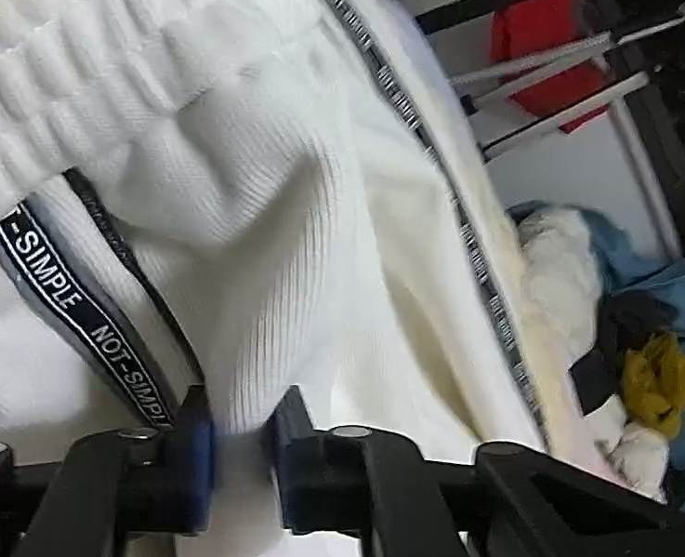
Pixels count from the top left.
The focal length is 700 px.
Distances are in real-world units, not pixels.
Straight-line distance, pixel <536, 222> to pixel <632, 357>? 0.4 m
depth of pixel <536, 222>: 1.6 m
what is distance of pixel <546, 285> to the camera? 1.4 m
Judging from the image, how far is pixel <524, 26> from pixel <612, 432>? 1.0 m
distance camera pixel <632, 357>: 1.5 m
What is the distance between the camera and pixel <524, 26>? 1.6 m
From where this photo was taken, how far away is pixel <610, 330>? 1.6 m
